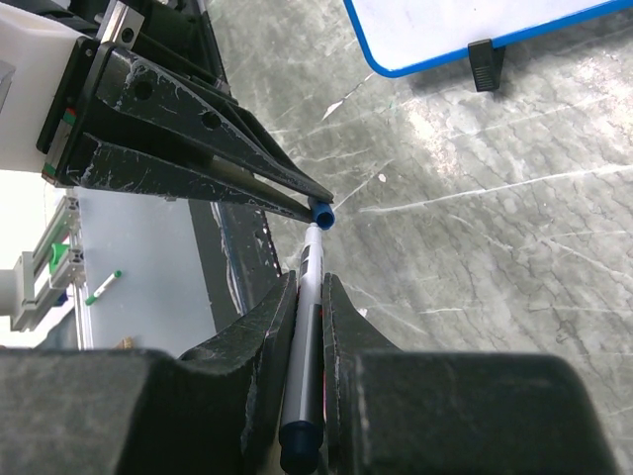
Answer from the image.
Between the slim white marker pen at column 309, row 332 and the surface at column 404, row 193, what's closest to the camera? Answer: The slim white marker pen at column 309, row 332.
Between the surface at column 587, row 234 and the surface at column 145, row 129, what's closest to the camera? Answer: The surface at column 145, row 129.
Between the surface at column 142, row 283 and the surface at column 515, row 297, what's closest to the camera? Answer: The surface at column 515, row 297.
Between the surface at column 154, row 291 and the surface at column 120, row 242, what's closest to the camera? Answer: The surface at column 154, row 291.
